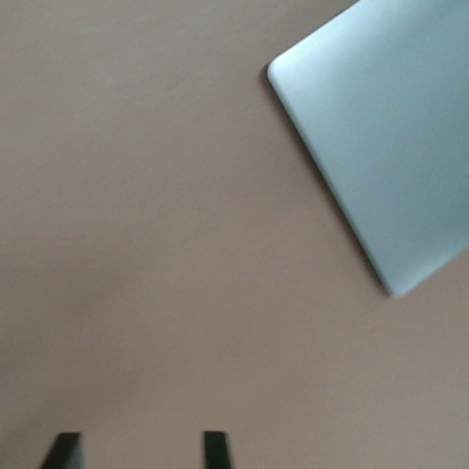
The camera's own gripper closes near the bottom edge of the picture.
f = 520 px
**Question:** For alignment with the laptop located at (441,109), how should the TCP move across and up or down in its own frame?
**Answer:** right by 0.207 m, then up by 0.156 m

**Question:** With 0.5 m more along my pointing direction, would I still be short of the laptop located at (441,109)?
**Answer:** no

